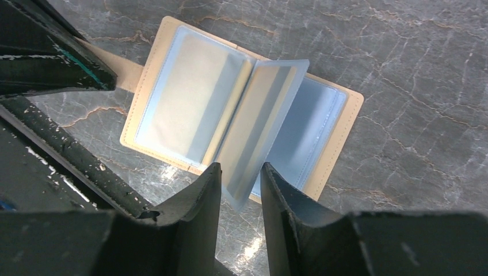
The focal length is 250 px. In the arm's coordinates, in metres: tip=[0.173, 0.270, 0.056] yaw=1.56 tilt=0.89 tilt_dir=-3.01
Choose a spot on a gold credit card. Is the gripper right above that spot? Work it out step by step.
Gold credit card: at (254, 135)
Going straight down, the gripper lands at: (240, 167)
Error right in the picture ≈ 0.008 m
Error up in the picture ≈ 0.019 m
Picture right, in the arm's axes = (cos(yaw), sin(yaw)) = (cos(1.56), sin(1.56)) = (0.011, 1.000)
Picture up, in the arm's axes = (-sin(yaw), cos(yaw)) = (-1.000, 0.011)
Move = error right × picture right + error up × picture up = 0.008 × (0.011, 1.000) + 0.019 × (-1.000, 0.011) = (-0.019, 0.008) m
Target = tip + move = (0.173, 0.270) + (-0.019, 0.008) = (0.154, 0.278) m
Distance to move = √((-0.019)² + 0.008²) = 0.021 m
Lined up (within 0.02 m)? 0.021 ≥ 0.02, so no
